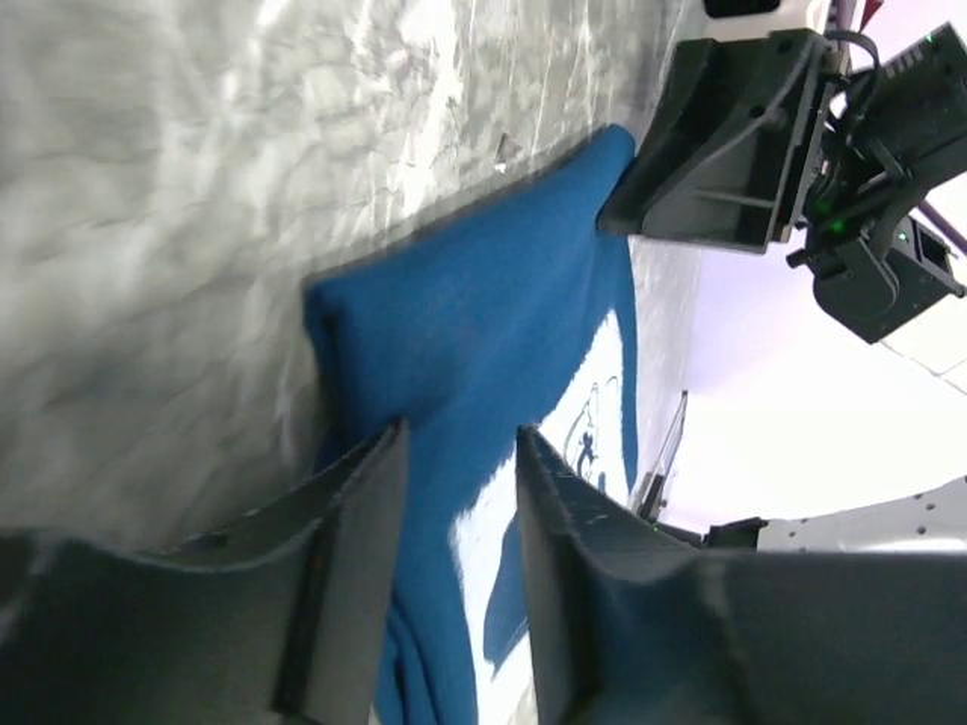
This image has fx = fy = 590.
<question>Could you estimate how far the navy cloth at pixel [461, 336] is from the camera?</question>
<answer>about 16.1 centimetres</answer>
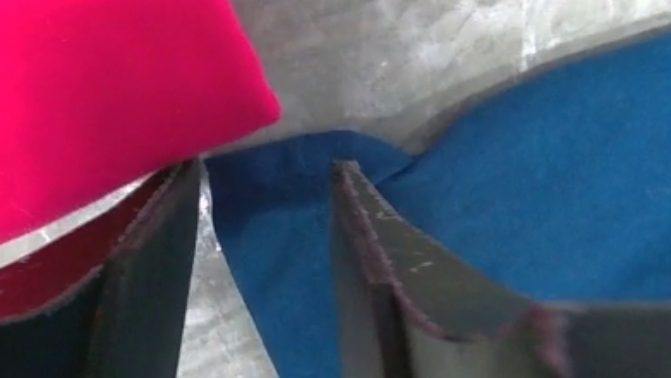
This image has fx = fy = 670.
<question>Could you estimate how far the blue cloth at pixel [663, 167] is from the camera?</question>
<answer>about 18.0 centimetres</answer>
